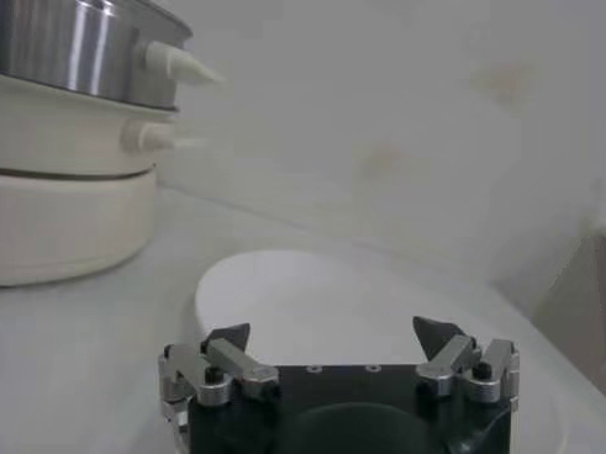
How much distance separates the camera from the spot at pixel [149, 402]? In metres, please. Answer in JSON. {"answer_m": 0.238}
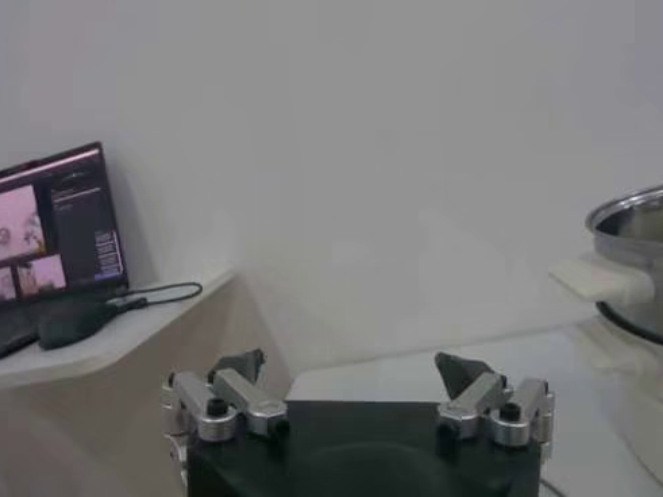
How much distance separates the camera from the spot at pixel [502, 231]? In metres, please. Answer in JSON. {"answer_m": 0.685}
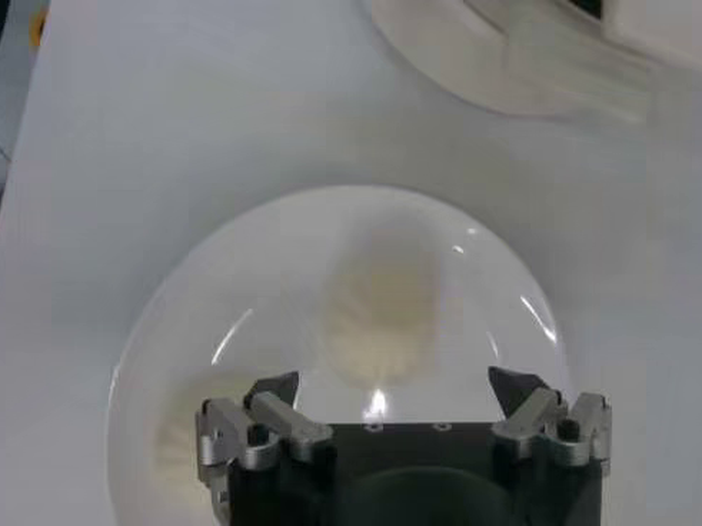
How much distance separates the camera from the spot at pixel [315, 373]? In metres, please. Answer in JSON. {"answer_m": 0.318}
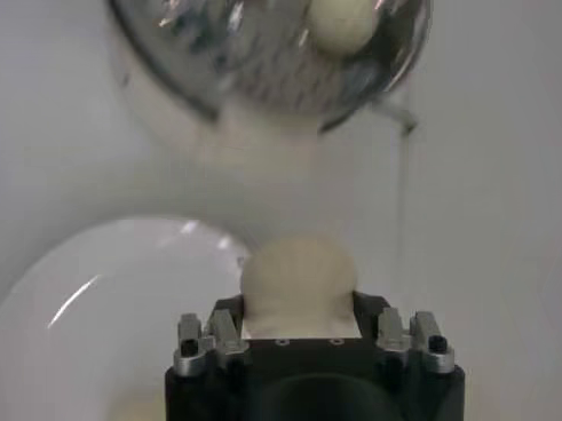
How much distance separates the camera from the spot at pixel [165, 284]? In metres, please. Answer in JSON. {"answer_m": 0.433}
